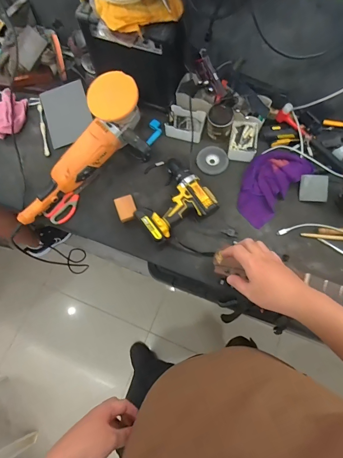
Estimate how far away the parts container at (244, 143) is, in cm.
83.1
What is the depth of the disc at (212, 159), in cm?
84.3
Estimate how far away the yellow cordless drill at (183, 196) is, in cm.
77.8
